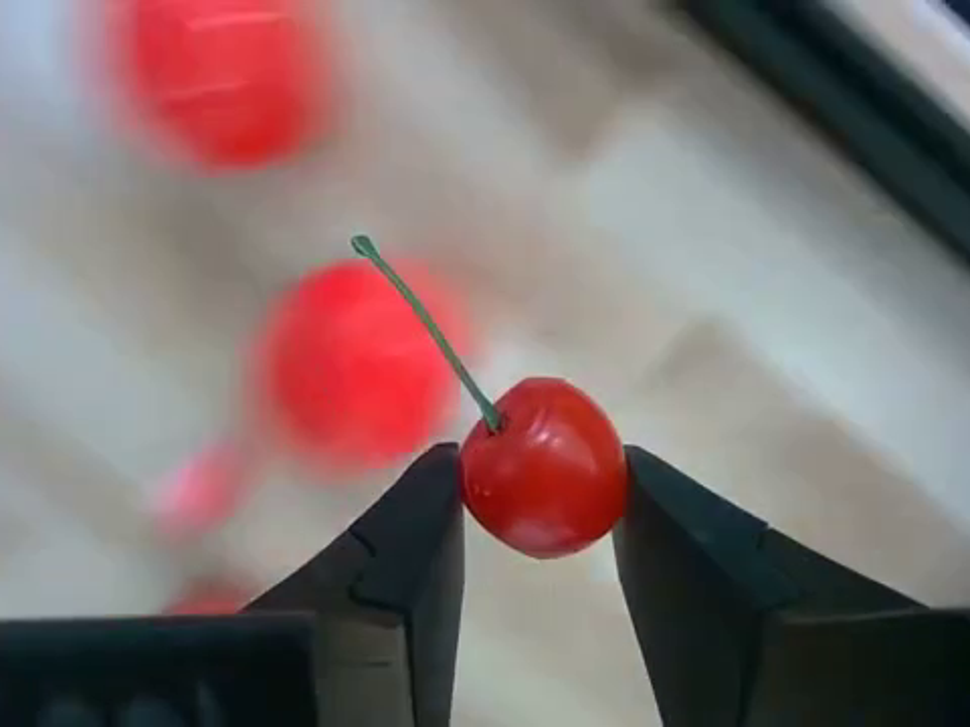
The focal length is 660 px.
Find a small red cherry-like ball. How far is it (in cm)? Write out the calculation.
Location: (544, 467)
Edge pixels: (488, 530), (604, 414)
Size in pixels = √((604 - 488)² + (530 - 414)²) = 164 px
True size ≈ 2.4 cm
Depth = focal length · true size / size in pixels = 660 · 2.4 / 164 = 9.7 cm
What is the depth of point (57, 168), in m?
0.199
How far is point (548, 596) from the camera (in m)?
0.216
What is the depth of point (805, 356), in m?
0.188
